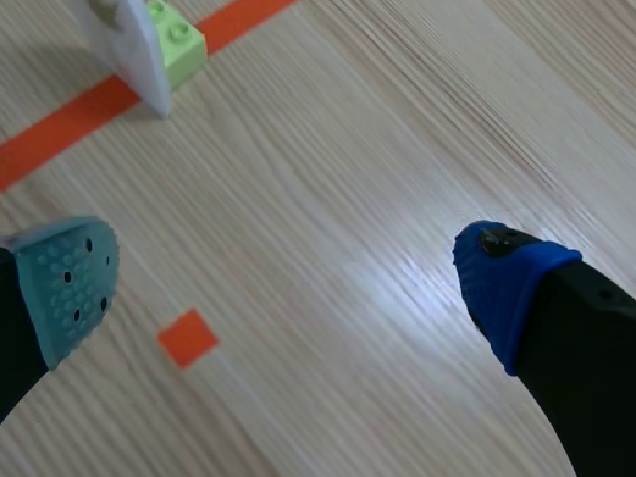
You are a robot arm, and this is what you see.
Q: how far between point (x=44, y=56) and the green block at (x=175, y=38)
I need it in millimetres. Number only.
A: 72
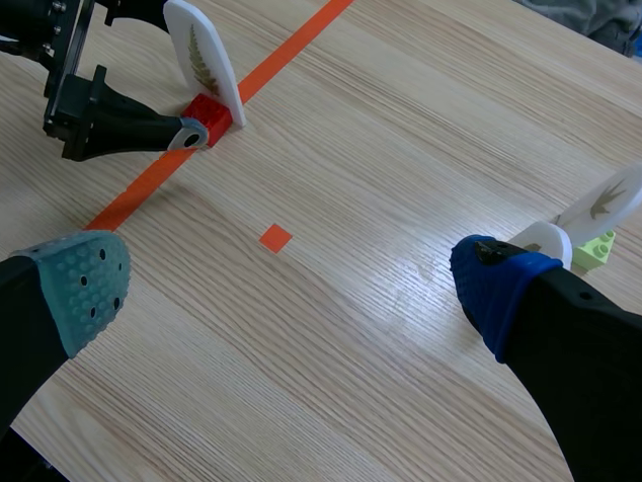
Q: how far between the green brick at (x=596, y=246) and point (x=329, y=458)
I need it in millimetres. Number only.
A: 263
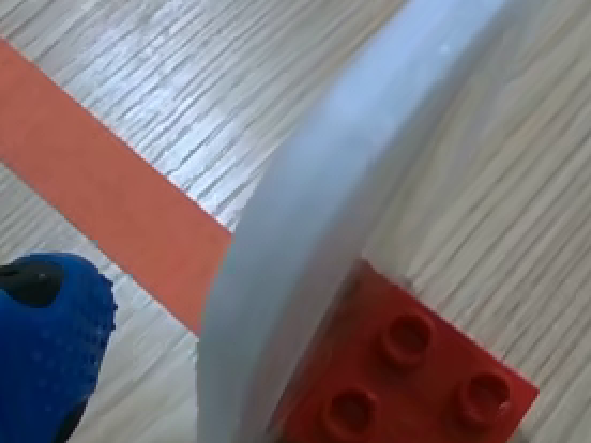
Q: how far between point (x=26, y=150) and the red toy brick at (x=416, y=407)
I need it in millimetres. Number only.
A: 100
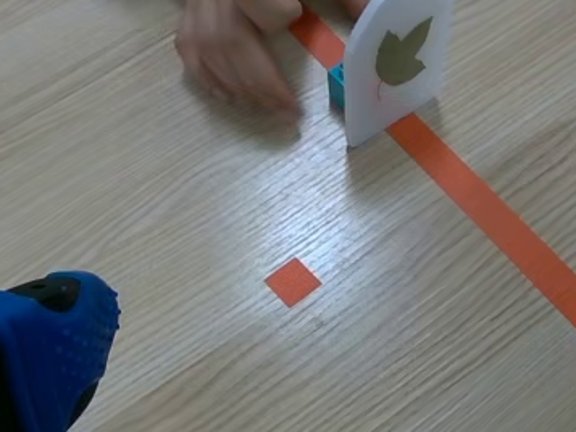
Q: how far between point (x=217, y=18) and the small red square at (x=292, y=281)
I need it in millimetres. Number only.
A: 145
